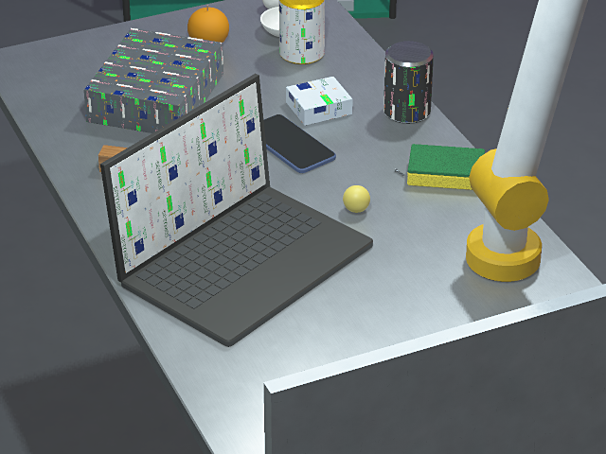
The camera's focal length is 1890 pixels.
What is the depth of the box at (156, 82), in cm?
300.8
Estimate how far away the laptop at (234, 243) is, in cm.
257.2
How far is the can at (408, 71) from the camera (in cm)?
292.7
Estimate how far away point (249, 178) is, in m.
2.740
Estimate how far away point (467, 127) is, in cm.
425.5
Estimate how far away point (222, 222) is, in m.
2.709
